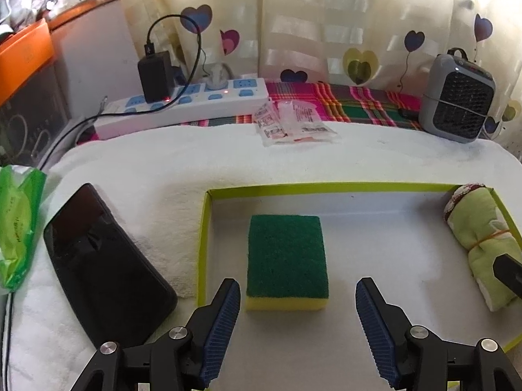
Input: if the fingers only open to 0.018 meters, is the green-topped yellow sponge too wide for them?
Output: yes
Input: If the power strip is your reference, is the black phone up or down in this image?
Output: down
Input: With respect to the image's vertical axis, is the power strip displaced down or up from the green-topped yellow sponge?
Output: up
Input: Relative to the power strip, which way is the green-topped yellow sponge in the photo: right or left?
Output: right
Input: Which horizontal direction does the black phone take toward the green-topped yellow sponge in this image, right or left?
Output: right
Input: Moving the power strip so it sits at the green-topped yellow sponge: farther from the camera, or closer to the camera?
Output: closer
